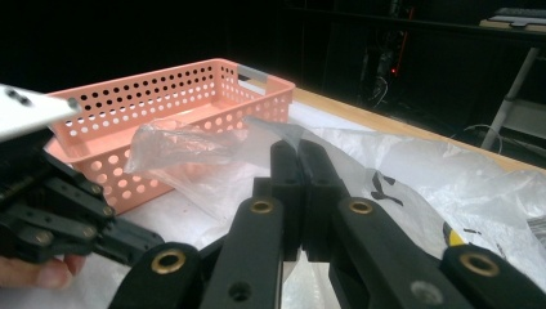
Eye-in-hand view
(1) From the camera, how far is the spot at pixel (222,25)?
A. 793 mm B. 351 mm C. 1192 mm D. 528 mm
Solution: C
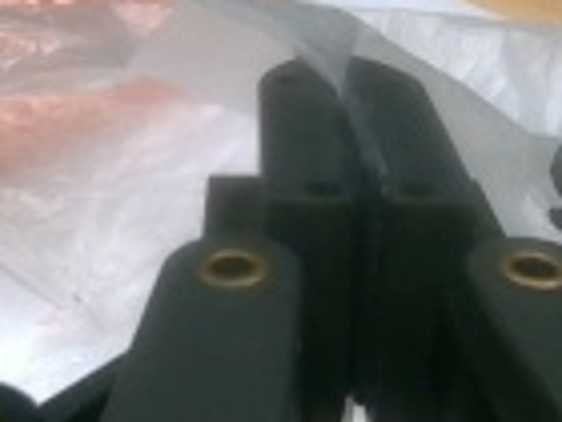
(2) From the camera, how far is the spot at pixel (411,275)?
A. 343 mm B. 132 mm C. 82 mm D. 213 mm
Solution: C
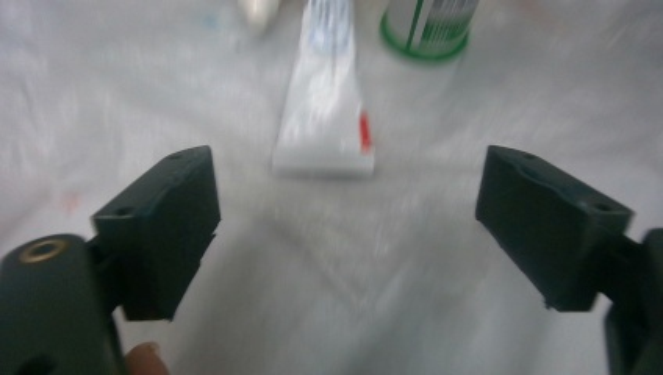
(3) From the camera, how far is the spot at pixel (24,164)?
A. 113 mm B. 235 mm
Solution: A
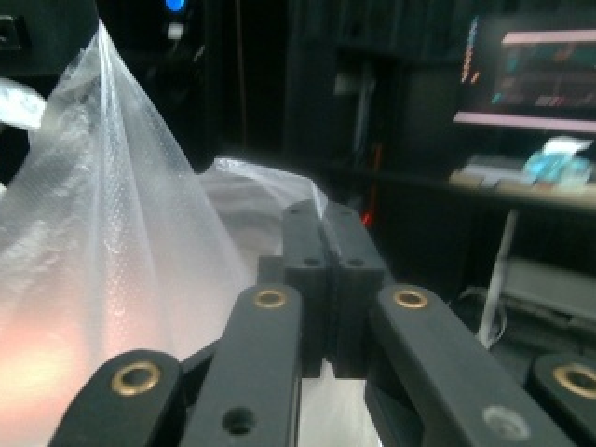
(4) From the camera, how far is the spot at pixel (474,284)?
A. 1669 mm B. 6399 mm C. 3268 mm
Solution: A
